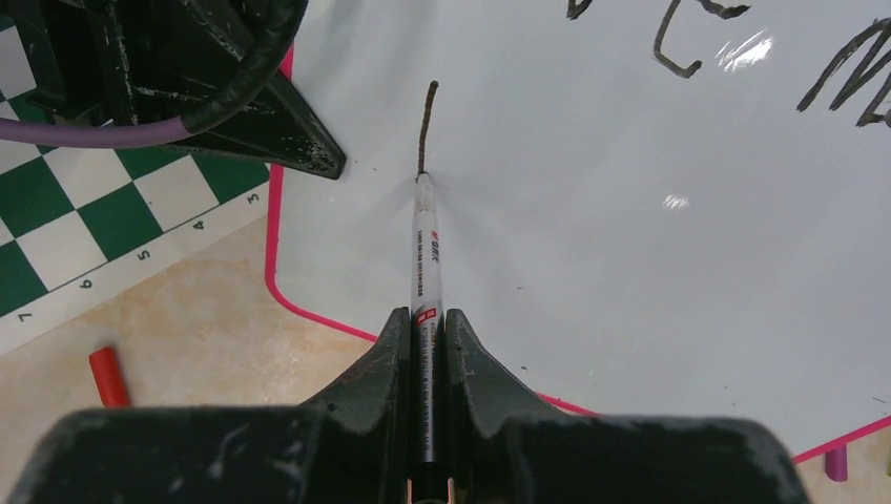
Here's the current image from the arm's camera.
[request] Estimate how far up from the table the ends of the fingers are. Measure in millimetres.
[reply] 154 mm
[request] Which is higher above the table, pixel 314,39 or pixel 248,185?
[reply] pixel 314,39
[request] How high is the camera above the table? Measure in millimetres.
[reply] 302 mm
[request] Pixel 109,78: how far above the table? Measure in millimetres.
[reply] 131 mm
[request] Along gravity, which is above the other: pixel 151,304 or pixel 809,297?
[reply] pixel 809,297
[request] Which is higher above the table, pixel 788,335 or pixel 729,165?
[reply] pixel 729,165
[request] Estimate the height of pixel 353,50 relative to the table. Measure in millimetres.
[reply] 140 mm
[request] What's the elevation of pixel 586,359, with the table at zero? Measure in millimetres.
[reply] 60 mm
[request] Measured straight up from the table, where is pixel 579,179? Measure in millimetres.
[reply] 132 mm
